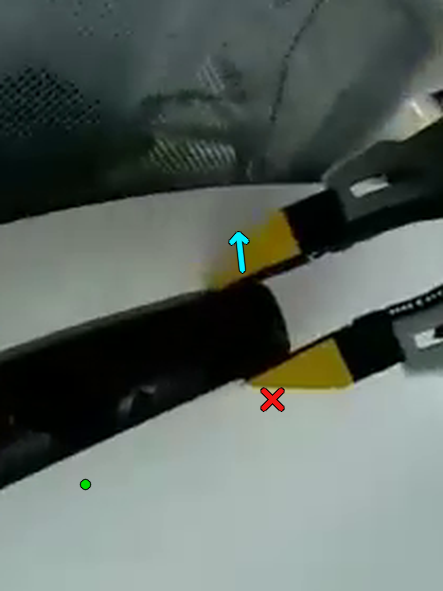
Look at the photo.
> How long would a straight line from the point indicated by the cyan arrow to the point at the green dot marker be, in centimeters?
about 14 cm
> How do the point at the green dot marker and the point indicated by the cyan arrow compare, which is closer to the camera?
the point at the green dot marker
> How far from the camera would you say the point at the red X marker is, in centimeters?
about 21 cm
